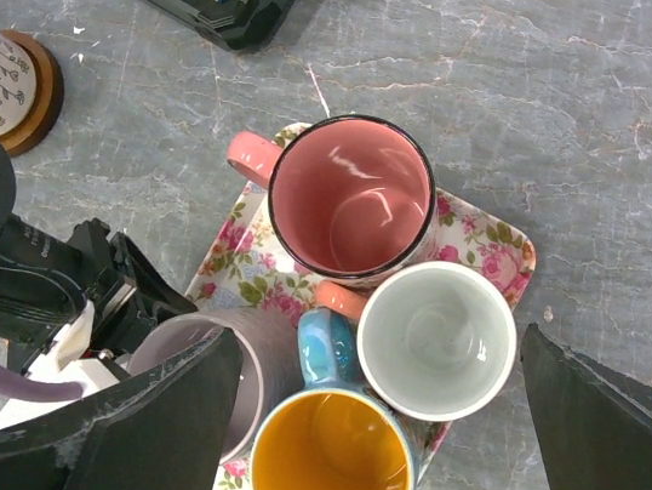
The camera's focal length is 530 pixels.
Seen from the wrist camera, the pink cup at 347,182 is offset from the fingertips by 24 millimeters left.
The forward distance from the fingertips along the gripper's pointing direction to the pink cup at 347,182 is 195 millimeters.
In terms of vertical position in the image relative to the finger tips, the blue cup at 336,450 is further down.
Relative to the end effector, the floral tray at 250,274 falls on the left.
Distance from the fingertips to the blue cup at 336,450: 226 millimeters.
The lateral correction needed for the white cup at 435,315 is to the right.
